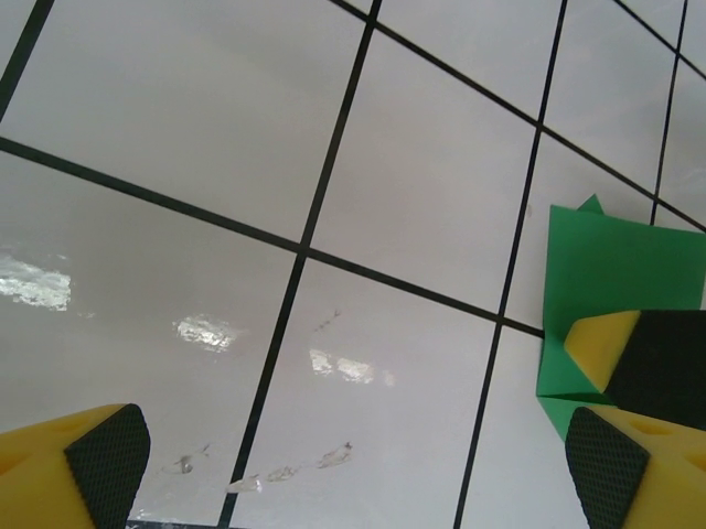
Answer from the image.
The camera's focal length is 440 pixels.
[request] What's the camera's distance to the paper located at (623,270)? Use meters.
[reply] 0.24
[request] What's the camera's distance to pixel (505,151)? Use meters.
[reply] 0.21
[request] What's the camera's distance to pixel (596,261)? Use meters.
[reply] 0.23
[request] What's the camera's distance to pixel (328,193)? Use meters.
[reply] 0.17
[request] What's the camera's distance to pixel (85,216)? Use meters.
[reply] 0.13
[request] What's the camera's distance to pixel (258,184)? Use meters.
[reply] 0.16
